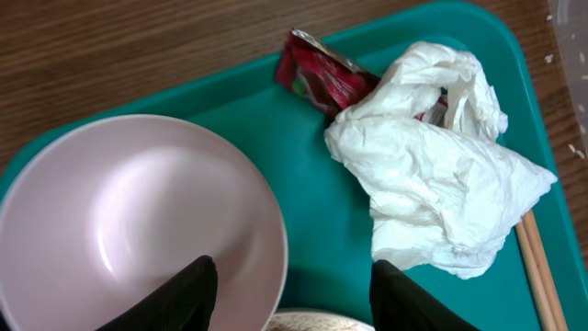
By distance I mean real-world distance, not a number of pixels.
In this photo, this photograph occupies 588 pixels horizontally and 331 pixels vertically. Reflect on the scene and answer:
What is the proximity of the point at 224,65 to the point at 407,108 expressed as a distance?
105 millimetres

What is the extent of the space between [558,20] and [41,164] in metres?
0.29

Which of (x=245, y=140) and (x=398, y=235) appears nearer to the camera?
(x=398, y=235)

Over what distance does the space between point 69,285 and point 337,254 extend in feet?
0.46

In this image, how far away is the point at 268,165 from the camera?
0.582 ft

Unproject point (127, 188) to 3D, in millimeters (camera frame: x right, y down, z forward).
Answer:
(-89, 12, 158)

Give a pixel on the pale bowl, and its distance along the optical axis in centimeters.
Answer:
(128, 221), 16.2 centimeters

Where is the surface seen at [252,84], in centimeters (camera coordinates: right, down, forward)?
(-2.4, -4.6, 16.9)

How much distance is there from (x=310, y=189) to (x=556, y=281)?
174 millimetres

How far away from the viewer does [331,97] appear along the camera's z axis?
0.492 ft

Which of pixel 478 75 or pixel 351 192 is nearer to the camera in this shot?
pixel 478 75

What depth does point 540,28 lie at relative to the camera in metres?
0.19

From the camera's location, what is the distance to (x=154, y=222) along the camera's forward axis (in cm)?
16.5

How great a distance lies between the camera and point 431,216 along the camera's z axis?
5.89 inches

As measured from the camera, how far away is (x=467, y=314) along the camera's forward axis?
0.19 meters

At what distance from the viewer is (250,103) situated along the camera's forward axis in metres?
0.17

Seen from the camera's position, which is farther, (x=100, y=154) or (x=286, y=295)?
(x=286, y=295)

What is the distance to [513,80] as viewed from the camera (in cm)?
17.4
